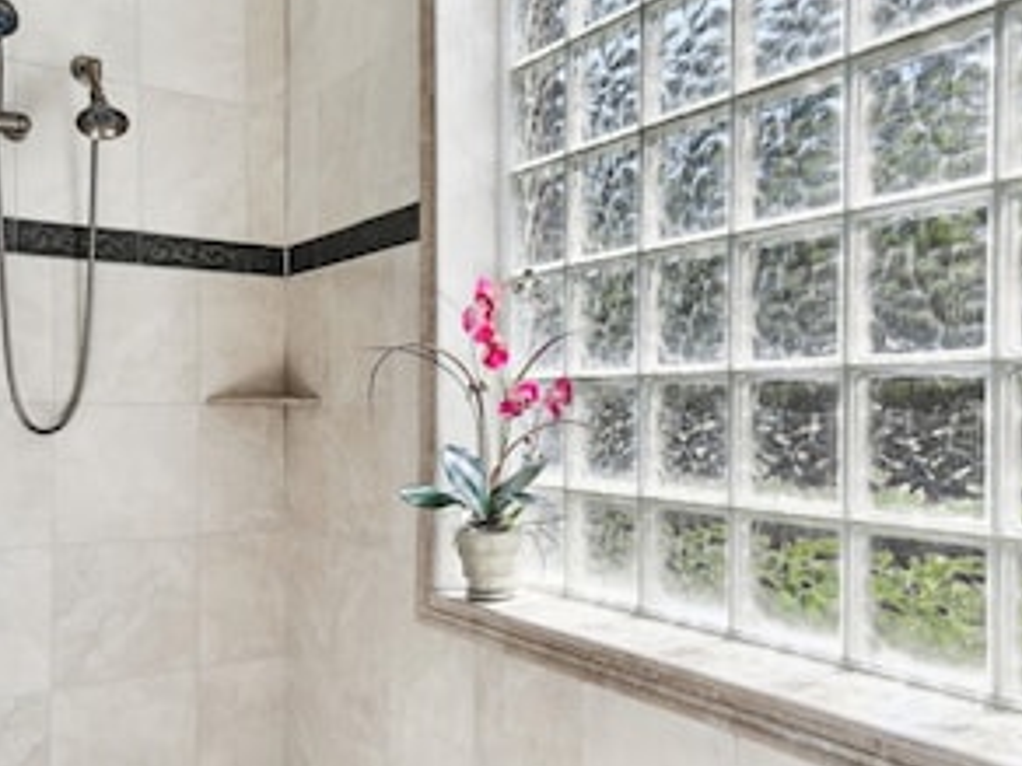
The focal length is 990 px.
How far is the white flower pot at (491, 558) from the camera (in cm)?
161.9
